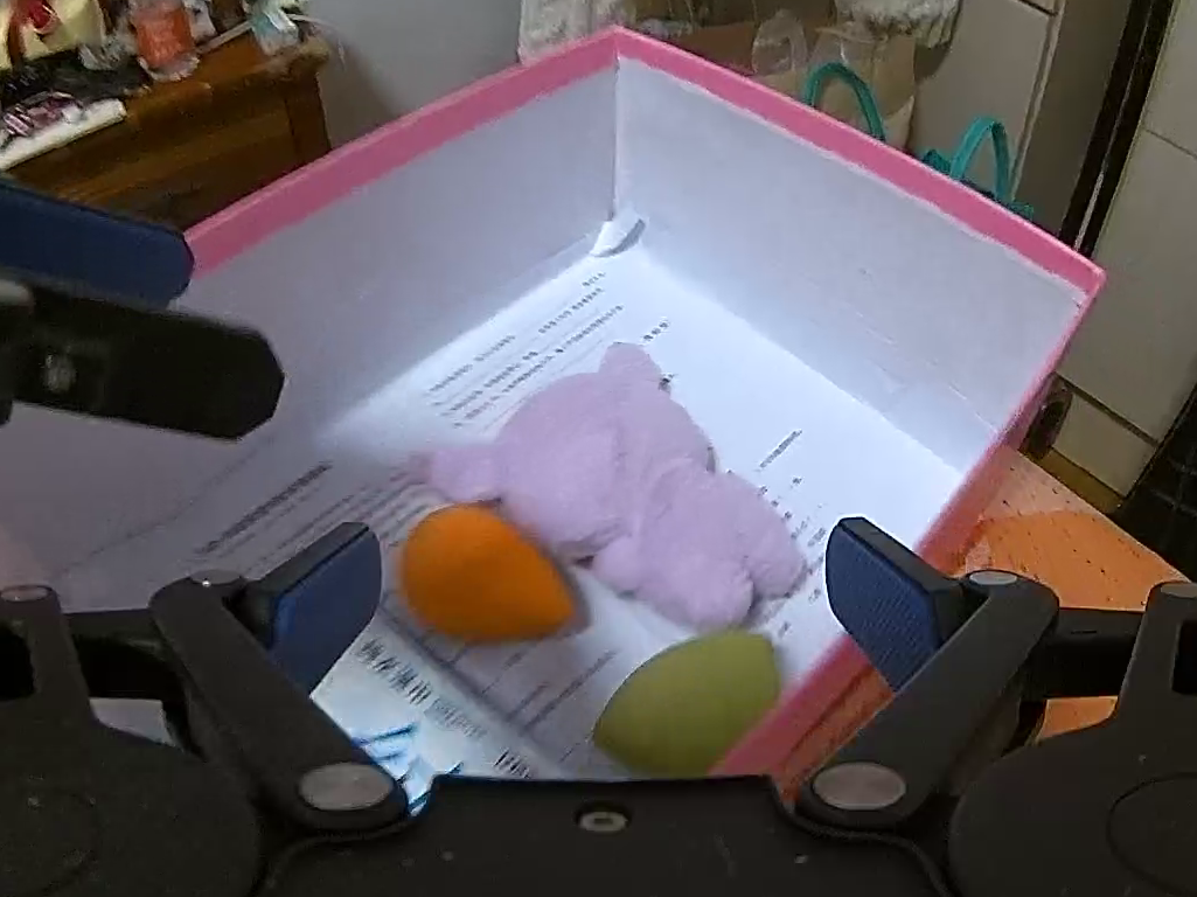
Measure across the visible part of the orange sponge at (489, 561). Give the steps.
Actual span ~ 4.1 cm
Edge pixels: (489, 508), (489, 644)
Span in pixels = 644 - 508 = 136 px
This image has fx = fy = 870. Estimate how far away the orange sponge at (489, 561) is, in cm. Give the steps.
Depth = focal length * actual span / span in pixels = 870 * 4.1 / 136 = 26.2 cm
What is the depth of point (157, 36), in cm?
84.0
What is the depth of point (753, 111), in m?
0.291
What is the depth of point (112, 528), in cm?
25.8
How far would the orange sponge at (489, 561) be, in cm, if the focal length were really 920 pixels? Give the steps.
Depth = focal length * actual span / span in pixels = 920 * 4.1 / 136 = 27.7 cm
